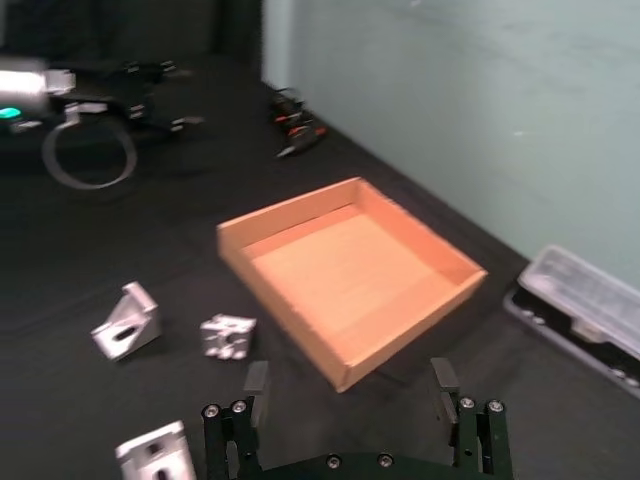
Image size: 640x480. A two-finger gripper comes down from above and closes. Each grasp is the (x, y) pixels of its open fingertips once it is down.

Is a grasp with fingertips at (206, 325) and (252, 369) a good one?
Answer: Yes

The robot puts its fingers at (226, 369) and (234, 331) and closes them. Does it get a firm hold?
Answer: Yes

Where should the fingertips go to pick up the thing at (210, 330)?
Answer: [[185, 344], [265, 348]]

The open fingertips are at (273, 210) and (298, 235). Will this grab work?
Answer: Yes

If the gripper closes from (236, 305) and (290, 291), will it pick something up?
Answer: Yes

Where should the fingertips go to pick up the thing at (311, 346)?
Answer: [[405, 319], [431, 342]]

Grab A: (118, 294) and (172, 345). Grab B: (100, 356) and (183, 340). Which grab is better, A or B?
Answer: A

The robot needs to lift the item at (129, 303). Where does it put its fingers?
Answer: [[110, 309], [144, 350]]

